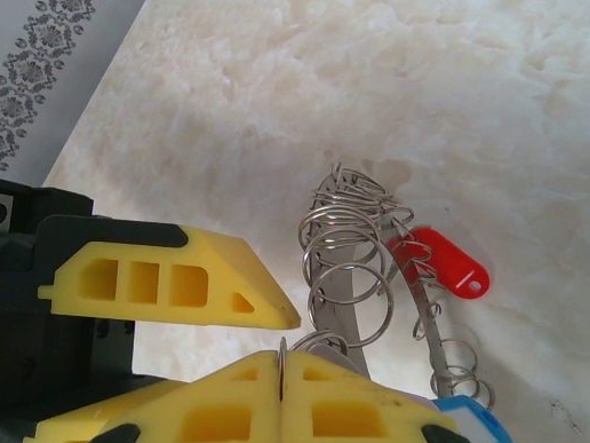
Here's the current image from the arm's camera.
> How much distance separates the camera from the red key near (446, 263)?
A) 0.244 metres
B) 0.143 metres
A
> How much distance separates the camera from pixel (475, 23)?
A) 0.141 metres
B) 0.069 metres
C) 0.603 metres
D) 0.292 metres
D
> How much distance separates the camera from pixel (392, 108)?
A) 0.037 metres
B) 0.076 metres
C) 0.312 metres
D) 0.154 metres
C
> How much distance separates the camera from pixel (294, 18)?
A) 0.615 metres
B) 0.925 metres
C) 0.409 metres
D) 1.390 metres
C
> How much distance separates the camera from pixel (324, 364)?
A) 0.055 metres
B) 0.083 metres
B
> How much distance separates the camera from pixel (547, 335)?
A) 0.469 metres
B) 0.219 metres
B
